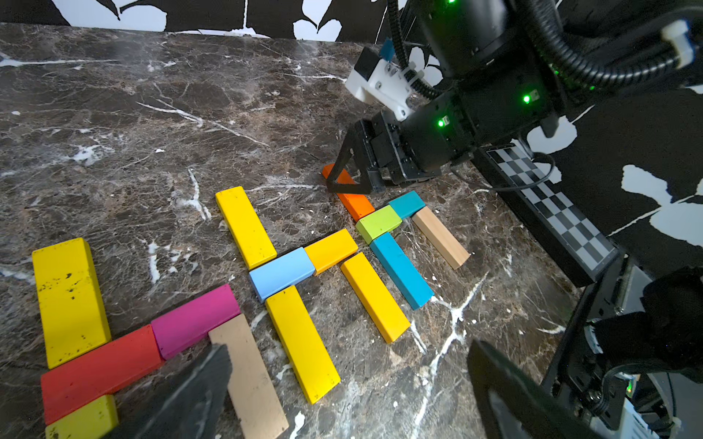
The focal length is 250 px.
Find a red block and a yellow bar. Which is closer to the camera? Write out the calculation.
Red block: at (106, 369), depth ~ 17.1 cm
Yellow bar: at (257, 250), depth ~ 25.2 cm
Depths: 17.1 < 25.2
Closer: red block
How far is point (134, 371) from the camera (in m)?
0.17
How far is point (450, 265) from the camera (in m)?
0.35
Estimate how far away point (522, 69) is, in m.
0.17
